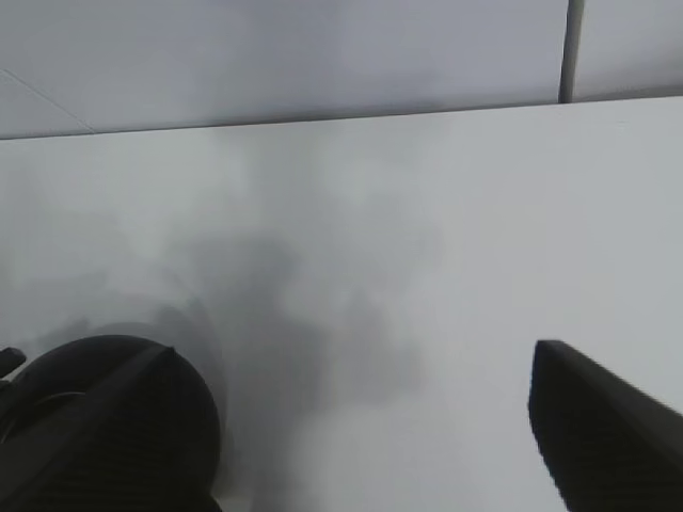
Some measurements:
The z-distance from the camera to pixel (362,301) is 350 millimeters.
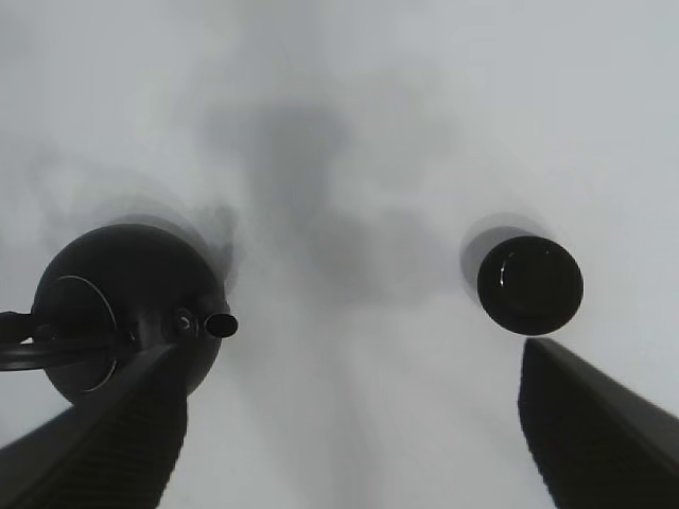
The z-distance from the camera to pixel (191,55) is 373 millimeters.
